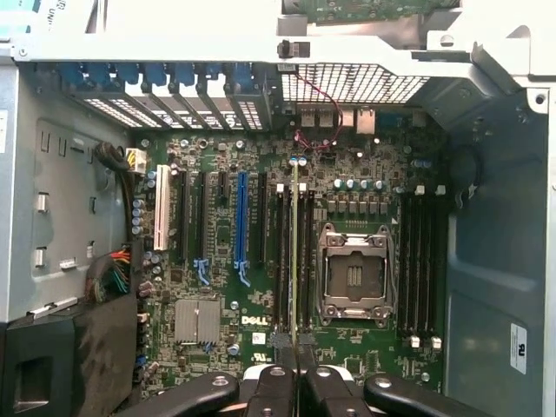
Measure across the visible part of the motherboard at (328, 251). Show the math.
True size: about 30.6 cm
Endpoints: (144, 256), (445, 249)
Size in the image = sqrt((445 - 144)^2 + (256 - 249)^2) = 301 px
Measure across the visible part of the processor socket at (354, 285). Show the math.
True size: about 8.4 cm
Endpoints: (353, 318), (356, 233)
Size in the image = sqrt((356 - 353)^2 + (318 - 233)^2) = 85 px
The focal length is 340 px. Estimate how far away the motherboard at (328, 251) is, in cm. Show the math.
Distance = focal length * true size / size in the image = 340 * 30.6 / 301 = 34.6 cm
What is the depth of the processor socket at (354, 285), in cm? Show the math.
Distance = focal length * true size / size in the image = 340 * 8.4 / 85 = 33.6 cm
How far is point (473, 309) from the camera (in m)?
0.293
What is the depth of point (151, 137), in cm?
35.9
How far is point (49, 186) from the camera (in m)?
0.245
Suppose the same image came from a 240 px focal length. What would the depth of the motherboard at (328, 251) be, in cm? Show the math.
Distance = focal length * true size / size in the image = 240 * 30.6 / 301 = 24.4 cm
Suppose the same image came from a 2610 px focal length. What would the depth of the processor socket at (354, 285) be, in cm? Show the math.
Distance = focal length * true size / size in the image = 2610 * 8.4 / 85 = 257.9 cm
